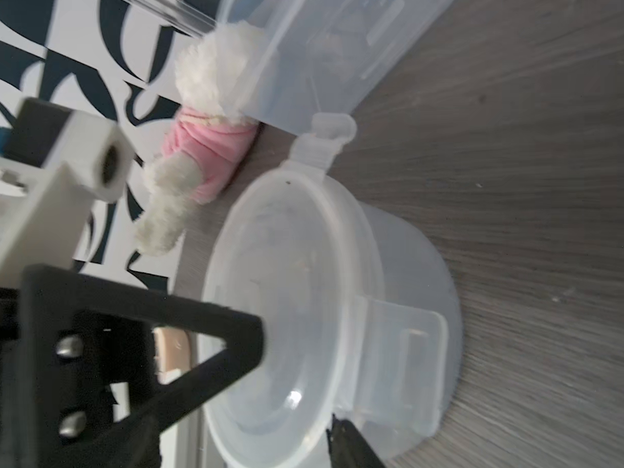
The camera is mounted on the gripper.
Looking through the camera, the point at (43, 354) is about 87 millimeters away.
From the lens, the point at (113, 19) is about 584 millimeters away.
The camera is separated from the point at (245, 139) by 417 millimeters.
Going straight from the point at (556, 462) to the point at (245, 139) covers 373 millimeters.
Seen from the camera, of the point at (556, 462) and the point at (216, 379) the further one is the point at (556, 462).
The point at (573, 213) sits 166 millimeters from the camera.
